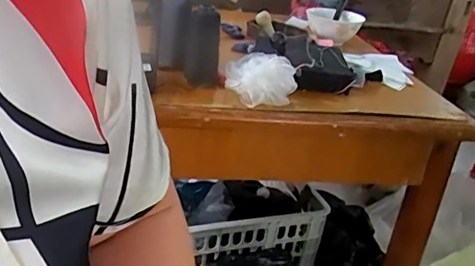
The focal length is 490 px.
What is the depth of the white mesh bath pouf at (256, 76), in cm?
66.9
